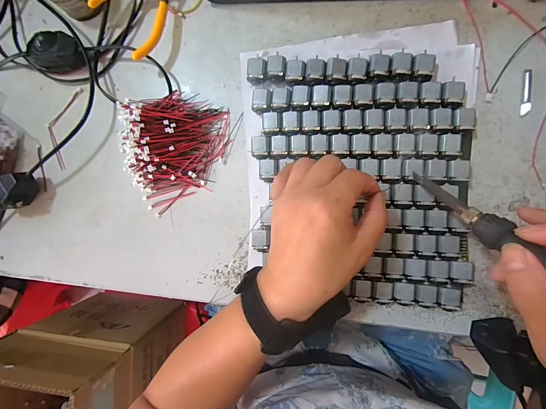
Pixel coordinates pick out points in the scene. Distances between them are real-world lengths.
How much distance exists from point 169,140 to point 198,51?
10.6 cm

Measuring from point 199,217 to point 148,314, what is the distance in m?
0.38

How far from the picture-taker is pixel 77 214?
33.9 cm

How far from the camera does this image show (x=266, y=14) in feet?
0.96

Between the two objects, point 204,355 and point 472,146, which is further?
point 472,146

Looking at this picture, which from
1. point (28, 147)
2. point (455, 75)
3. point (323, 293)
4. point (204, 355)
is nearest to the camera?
point (323, 293)

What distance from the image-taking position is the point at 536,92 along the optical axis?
0.835 ft

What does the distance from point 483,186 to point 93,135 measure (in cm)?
41.0

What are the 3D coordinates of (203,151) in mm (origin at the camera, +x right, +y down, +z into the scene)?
(-75, -57, 303)

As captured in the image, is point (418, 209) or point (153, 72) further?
point (153, 72)

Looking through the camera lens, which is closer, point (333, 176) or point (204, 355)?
point (333, 176)

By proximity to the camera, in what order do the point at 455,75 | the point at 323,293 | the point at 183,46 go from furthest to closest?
the point at 183,46, the point at 455,75, the point at 323,293

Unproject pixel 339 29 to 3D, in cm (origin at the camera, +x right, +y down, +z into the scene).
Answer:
(6.7, -17.5, 28.1)

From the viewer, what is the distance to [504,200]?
0.864 ft

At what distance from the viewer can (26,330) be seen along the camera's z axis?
49.3cm

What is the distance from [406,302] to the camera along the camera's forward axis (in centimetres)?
26.4

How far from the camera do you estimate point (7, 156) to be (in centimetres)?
32.9

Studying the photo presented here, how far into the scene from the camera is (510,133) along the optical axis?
0.26 m

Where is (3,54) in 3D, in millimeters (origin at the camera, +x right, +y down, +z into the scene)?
(-323, -180, 336)

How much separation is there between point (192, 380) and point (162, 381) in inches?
1.47

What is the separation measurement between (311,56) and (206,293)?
0.894 feet

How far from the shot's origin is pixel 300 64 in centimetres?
27.7
